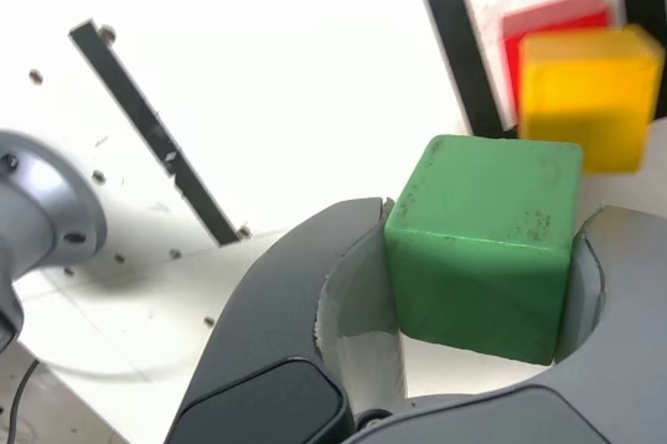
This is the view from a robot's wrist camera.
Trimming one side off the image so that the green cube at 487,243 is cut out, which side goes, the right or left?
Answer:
Right.
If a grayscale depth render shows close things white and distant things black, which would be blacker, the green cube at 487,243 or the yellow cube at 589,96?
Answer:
The yellow cube.
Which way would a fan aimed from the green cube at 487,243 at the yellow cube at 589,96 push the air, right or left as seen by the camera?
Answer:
Right.
